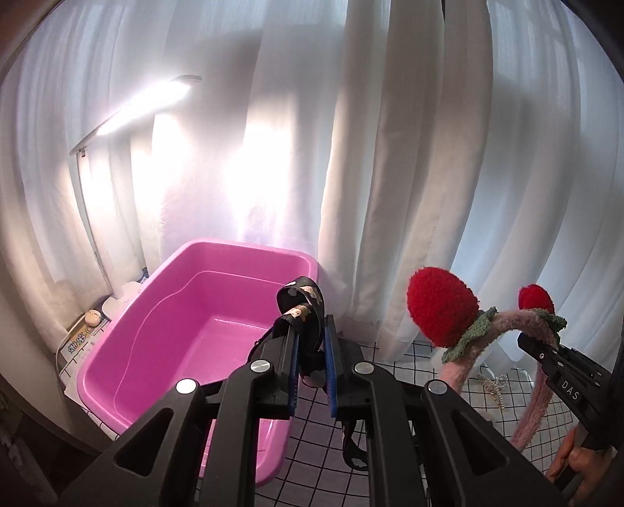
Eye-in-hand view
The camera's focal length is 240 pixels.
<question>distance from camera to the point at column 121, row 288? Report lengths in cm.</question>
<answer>approx. 46.7 centimetres</answer>
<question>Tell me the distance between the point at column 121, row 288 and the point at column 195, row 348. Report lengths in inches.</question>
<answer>approx. 11.0 inches</answer>
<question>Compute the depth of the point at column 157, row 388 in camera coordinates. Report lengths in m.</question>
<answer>approx. 0.298 metres</answer>
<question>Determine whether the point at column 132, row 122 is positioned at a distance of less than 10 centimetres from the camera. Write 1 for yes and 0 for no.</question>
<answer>0</answer>
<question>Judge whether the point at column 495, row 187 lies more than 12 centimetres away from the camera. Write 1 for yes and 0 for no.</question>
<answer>1</answer>
